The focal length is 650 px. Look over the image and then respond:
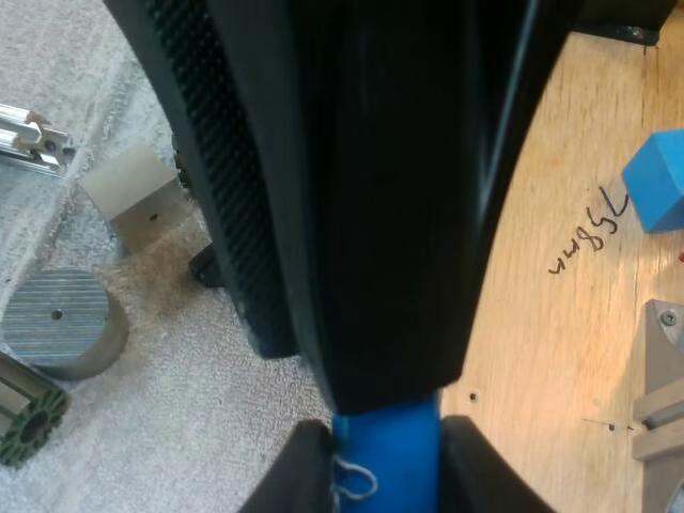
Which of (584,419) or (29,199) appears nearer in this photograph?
(584,419)

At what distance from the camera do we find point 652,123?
0.380 metres

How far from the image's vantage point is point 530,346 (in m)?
0.326

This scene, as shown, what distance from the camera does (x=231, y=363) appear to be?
1.051 feet

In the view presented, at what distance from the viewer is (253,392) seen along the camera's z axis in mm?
315

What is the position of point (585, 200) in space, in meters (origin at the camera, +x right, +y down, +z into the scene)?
(0.126, -0.038, 0.360)

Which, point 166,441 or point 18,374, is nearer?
point 18,374

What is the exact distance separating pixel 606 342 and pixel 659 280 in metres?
0.047

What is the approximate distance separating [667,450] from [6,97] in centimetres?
39.2

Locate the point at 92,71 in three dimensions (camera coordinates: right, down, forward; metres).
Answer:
(-0.155, -0.117, 0.387)

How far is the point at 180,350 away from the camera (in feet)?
1.057

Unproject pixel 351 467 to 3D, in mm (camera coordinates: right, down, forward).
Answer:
(-1, 25, 83)

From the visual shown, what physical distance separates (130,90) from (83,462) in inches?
8.24

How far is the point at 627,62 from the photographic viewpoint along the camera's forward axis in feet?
1.303

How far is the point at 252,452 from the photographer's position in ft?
0.998

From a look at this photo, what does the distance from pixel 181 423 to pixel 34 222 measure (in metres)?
0.136

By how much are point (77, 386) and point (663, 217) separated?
30.2cm

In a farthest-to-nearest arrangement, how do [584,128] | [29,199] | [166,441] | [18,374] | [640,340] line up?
[584,128] > [29,199] > [640,340] > [166,441] > [18,374]

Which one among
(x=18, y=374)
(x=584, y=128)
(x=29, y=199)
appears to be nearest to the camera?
(x=18, y=374)

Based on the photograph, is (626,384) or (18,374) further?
(626,384)

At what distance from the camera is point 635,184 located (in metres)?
0.353

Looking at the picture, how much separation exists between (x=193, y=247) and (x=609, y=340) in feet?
0.716

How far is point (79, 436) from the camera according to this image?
30.5 centimetres
